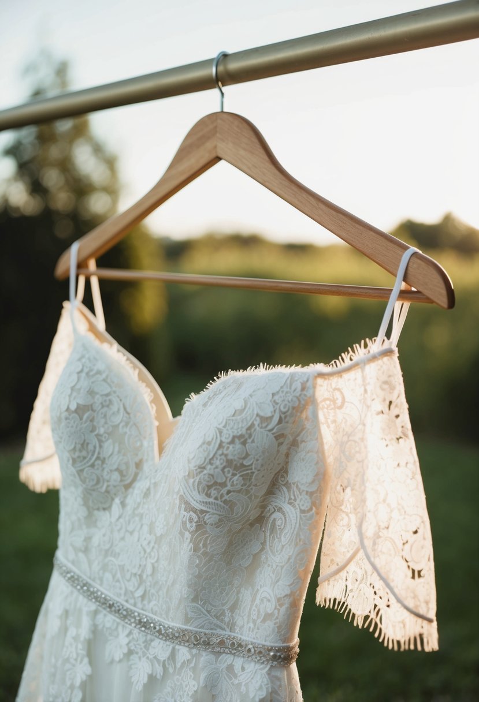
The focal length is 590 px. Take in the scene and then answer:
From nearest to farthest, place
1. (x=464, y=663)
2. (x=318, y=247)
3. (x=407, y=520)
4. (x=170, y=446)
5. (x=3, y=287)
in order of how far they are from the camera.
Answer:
(x=407, y=520) → (x=170, y=446) → (x=464, y=663) → (x=3, y=287) → (x=318, y=247)

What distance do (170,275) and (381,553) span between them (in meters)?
0.57

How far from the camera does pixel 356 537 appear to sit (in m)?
0.71

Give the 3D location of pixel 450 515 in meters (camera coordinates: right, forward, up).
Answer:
(1.25, 3.50, -0.98)

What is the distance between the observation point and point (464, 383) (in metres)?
4.47

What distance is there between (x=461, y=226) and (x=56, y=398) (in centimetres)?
427

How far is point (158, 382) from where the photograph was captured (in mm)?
4848

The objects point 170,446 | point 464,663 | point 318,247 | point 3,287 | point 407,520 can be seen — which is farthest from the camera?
point 318,247

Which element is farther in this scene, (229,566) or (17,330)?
(17,330)

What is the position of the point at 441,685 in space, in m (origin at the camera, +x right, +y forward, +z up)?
(0.73, 2.14, -1.22)

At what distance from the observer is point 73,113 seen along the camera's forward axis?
100cm

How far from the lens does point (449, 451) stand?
439 centimetres

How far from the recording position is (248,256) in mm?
5141

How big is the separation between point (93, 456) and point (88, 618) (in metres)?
0.25

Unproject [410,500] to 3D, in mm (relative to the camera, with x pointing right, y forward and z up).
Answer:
(199, 684, -173)

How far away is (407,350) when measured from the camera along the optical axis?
179 inches

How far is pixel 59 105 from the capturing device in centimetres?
100

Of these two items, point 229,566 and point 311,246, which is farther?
point 311,246

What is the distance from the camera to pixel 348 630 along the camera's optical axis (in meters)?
2.48

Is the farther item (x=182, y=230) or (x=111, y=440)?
(x=182, y=230)

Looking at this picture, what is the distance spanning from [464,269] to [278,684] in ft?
13.5

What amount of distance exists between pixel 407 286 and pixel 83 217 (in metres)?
3.84

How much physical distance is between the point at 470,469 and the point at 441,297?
376 cm
